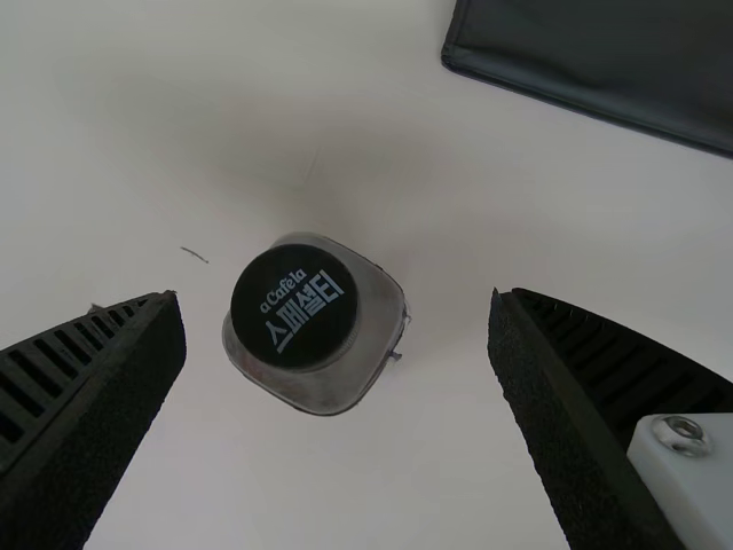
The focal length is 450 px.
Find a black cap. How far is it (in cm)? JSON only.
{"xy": [293, 298], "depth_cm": 13.5}
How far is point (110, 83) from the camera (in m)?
0.334
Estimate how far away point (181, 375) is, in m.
0.289
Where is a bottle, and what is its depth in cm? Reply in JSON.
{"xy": [316, 320], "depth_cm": 13.4}
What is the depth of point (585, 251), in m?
0.307
